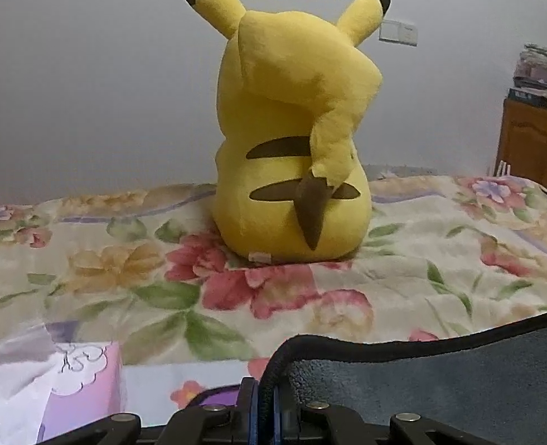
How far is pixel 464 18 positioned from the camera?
4.926ft

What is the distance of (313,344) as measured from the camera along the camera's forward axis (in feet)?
0.517

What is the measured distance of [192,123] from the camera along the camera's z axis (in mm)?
1484

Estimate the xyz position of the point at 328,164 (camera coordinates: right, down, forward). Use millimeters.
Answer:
(68, -73, 514)

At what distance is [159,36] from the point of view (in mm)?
1342

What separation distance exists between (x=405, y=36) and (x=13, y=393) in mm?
1709

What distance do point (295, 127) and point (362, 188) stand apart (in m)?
0.143

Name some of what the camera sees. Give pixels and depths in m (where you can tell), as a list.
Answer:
- dark grey towel [460,384]
- floral bedspread [153,267]: 0.565 m
- yellow Pikachu plush [292,144]: 0.547 m

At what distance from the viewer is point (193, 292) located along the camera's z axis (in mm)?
504

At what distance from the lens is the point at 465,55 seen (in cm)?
157.2

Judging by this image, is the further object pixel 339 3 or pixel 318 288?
pixel 339 3

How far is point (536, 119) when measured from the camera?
1490mm

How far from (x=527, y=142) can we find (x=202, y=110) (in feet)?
4.485

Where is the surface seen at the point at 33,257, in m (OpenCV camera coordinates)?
(-0.368, 0.041, 0.562)

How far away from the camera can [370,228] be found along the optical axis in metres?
0.714

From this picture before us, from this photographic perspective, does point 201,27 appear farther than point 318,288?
Yes

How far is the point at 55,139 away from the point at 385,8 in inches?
49.06

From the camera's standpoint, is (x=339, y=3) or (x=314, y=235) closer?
(x=314, y=235)
